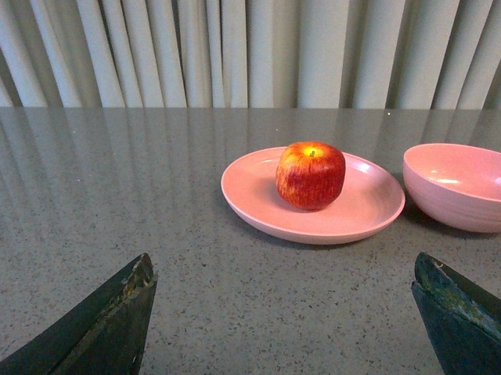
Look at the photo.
Please check if the apple's width goes beyond 10 cm. Answer yes or no.
No.
What's the distance from my viewpoint to the apple?
About 29.4 cm.
how far the plate located at (251,194) from the apple located at (310,175)
About 8.5 cm.
Depth of the plate from the viewer?
About 35.5 cm.
